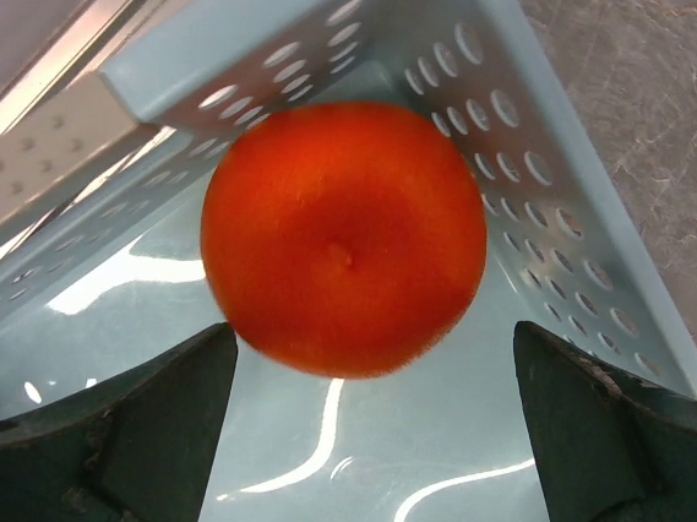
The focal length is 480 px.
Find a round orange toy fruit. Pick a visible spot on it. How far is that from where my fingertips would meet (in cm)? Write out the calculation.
Where the fingertips would meet: at (372, 331), depth ≈ 14.9 cm
Round orange toy fruit: at (343, 230), depth ≈ 10.8 cm
Ahead = object depth − fingertip depth = 10.8 − 14.9 = -4.1 cm
Right of the fingertips ≈ -0.6 cm
Down from the fingertips ≈ -2.8 cm
Total distance = √(ahead² + right² + down²) = √((-4.1)² + (-0.6)² + (-2.8)²) = 5.0 cm
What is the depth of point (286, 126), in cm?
11.2
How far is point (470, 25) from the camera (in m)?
0.091
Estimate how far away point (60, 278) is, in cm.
16.2
